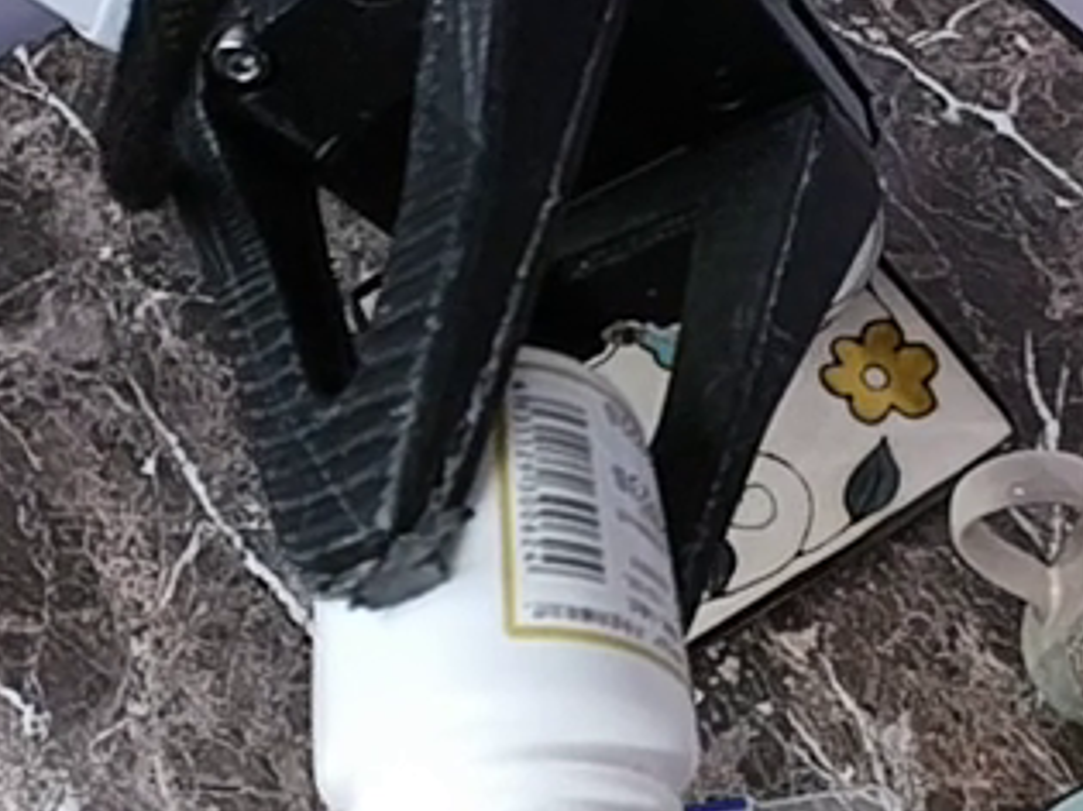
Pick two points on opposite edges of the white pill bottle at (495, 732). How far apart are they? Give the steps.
Physical size ≈ 3.3 cm
Endpoints: (318, 759), (692, 703)
Size in pixels = √((692 - 318)² + (759 - 703)²) = 378 px
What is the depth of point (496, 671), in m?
0.09
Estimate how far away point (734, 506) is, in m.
0.13
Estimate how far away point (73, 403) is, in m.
0.50
